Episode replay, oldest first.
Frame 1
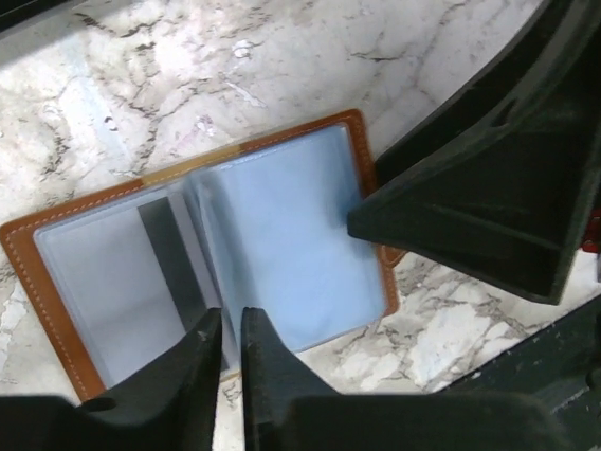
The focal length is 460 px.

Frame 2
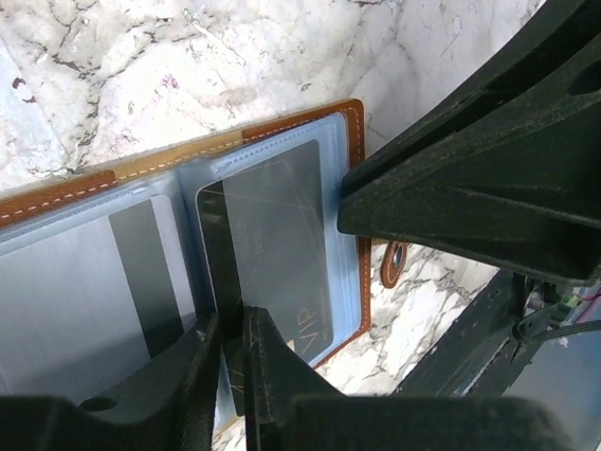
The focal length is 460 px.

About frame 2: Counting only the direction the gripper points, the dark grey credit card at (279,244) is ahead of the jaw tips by 2.1 cm.
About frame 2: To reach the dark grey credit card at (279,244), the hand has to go right.
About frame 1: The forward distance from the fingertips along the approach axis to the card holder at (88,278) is 3.6 cm.
